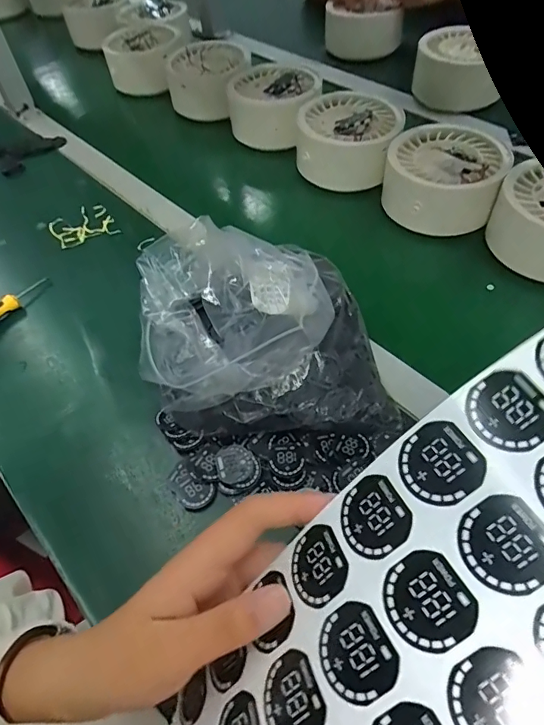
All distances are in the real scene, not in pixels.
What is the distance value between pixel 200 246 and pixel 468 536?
0.328 m

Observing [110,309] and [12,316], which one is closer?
[12,316]

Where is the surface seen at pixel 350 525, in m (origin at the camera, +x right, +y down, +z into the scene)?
(0.032, 0.065, 0.185)

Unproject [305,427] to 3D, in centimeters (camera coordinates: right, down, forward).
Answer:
(2.8, 5.5, 39.1)

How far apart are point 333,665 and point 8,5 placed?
4.433 ft

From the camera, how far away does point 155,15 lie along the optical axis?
89.6cm

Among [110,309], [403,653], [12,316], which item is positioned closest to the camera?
[403,653]

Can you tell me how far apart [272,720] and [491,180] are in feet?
1.714

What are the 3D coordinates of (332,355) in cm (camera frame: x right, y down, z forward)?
(5.1, -0.6, 39.3)

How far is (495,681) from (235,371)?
260 millimetres

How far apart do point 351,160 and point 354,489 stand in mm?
490

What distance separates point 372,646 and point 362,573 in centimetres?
2.3

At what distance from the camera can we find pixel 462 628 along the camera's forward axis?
151 millimetres

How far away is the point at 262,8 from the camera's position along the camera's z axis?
39.61 inches

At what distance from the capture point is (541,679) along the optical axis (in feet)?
0.458

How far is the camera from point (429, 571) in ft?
0.528

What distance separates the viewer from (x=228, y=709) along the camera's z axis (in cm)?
19.3

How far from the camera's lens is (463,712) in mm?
144

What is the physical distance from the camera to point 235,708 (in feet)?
0.626

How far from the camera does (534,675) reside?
14.1cm

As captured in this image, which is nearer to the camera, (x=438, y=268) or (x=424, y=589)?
(x=424, y=589)

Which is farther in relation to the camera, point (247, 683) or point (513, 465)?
point (247, 683)

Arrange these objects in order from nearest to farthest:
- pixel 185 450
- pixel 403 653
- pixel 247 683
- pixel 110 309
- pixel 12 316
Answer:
pixel 403 653 → pixel 247 683 → pixel 185 450 → pixel 12 316 → pixel 110 309
